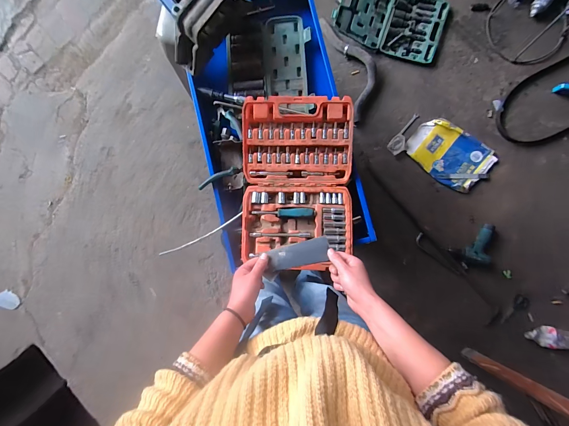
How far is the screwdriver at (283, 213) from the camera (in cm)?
65.0
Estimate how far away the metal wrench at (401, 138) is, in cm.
126.0
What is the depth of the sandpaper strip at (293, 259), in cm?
56.6
